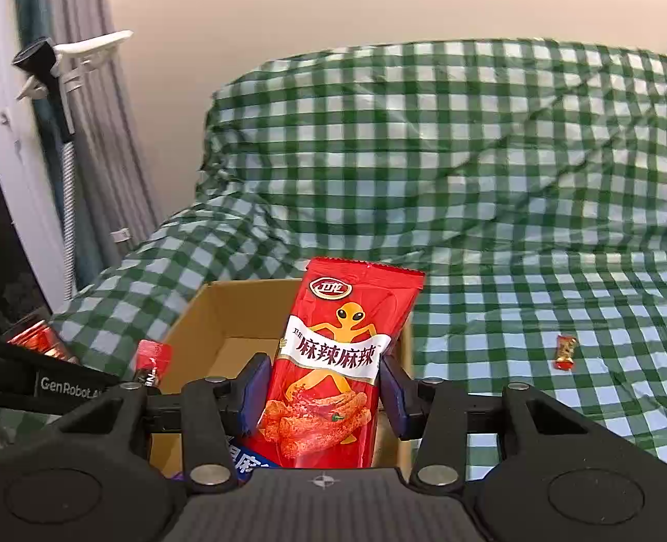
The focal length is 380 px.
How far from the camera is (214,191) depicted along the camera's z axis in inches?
32.42

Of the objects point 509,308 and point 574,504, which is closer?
point 574,504

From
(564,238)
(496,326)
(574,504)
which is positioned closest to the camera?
(574,504)

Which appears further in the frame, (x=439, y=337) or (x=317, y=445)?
(x=439, y=337)

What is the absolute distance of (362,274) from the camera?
7.02 inches

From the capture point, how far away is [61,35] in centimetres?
67.6

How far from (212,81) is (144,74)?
0.237 meters

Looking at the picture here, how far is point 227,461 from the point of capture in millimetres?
60

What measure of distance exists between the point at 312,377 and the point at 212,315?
429 millimetres

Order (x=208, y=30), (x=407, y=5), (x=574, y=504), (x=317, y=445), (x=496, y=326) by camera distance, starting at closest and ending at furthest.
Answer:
(x=574, y=504) < (x=317, y=445) < (x=496, y=326) < (x=407, y=5) < (x=208, y=30)

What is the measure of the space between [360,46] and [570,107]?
474mm

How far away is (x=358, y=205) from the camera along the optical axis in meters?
0.746

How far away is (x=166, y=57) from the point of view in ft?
2.894

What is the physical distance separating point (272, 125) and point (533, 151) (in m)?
0.518

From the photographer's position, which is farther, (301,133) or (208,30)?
(208,30)

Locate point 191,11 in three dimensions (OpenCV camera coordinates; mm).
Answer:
(-370, -685, 801)

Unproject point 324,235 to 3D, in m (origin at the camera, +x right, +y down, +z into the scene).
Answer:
(-0.019, -0.072, 0.788)

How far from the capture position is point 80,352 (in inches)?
14.83

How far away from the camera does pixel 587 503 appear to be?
0.138ft

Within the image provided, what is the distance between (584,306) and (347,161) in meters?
0.508

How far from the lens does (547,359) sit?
47.2 centimetres

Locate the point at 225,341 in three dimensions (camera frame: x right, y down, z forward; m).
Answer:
(-0.163, 0.106, 0.565)

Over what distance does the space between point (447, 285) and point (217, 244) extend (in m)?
0.410
